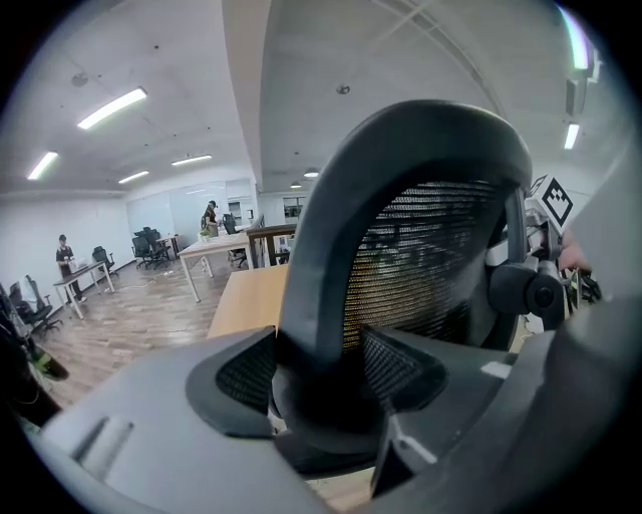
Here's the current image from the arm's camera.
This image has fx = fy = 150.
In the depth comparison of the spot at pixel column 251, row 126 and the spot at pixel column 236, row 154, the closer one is the spot at pixel column 251, row 126.
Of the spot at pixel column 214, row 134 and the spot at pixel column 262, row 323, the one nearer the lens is the spot at pixel column 262, row 323.
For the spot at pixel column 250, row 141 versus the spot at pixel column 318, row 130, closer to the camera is the spot at pixel column 250, row 141.
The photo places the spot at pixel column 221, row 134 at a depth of 3.42 m.
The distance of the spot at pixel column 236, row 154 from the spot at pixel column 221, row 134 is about 1.13 m.
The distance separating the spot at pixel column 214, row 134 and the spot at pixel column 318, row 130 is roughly 3.26 m.
